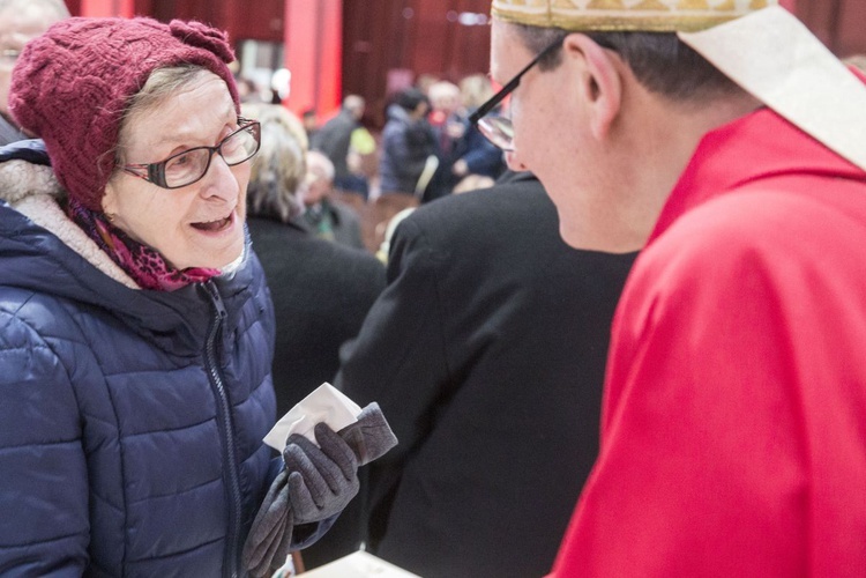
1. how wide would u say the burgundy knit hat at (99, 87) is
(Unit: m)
The width across the burgundy knit hat at (99, 87) works out to 0.195m.
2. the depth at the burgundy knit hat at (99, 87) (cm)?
From the viewpoint of this photo, the burgundy knit hat at (99, 87) is 148.5cm away.
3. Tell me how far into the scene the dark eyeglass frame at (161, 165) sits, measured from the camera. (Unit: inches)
The depth of the dark eyeglass frame at (161, 165) is 60.3in.
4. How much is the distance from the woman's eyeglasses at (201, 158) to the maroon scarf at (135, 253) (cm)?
The segment joining the woman's eyeglasses at (201, 158) and the maroon scarf at (135, 253) has a length of 11.6cm.
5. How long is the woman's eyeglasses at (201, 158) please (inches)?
Along its longest axis, the woman's eyeglasses at (201, 158) measures 5.4in.
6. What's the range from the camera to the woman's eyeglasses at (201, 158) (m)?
From the lens, the woman's eyeglasses at (201, 158) is about 1.559m away.
